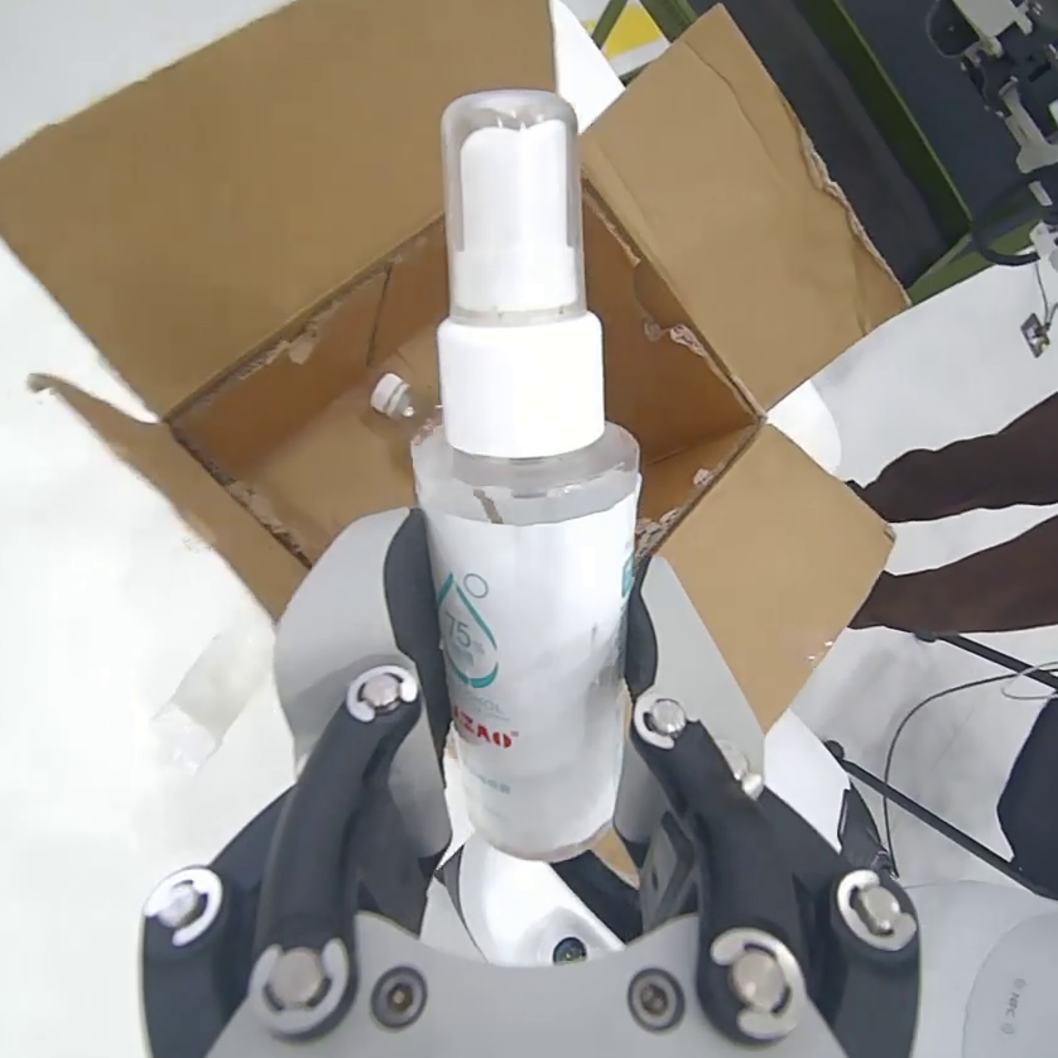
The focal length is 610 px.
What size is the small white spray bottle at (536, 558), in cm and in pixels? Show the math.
Actual size ≈ 14.2 cm
Edge pixels: (485, 94), (570, 854)
Apparent size = sqrt((570 - 485)^2 + (854 - 94)^2) = 765 px
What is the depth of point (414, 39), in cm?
27.9
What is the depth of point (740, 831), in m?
0.07
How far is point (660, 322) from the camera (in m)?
0.43
